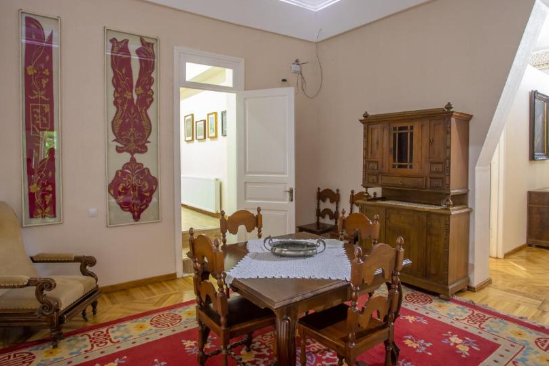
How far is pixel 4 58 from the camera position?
3.21 metres

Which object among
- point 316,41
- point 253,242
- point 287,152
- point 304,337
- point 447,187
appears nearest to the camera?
point 304,337

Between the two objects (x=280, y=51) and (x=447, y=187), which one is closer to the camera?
(x=447, y=187)

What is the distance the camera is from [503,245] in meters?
4.95

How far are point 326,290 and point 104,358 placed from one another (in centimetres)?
177

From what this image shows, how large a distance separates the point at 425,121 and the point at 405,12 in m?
1.50

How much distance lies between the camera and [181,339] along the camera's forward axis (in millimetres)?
2857

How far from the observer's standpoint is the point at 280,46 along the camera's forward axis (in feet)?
16.4

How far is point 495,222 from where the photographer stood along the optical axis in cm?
489

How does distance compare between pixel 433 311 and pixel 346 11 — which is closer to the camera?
pixel 433 311

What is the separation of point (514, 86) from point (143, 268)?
438cm

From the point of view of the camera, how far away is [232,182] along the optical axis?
21.5 ft

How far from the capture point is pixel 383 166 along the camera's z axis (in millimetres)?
4018

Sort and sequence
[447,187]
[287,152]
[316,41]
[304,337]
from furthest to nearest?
[316,41] → [287,152] → [447,187] → [304,337]

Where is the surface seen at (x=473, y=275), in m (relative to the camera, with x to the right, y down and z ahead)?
(2.12, 0.98, 3.75)

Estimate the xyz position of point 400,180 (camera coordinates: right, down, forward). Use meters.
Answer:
(1.39, -0.03, 3.85)

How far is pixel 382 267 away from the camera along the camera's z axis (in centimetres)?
201

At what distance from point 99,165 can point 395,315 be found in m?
3.18

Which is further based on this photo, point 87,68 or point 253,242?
point 87,68

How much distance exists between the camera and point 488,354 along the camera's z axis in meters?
2.58

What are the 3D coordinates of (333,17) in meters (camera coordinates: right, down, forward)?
(0.86, -2.38, 4.97)

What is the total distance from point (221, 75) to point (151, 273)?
14.1ft

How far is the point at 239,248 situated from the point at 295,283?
2.64 ft
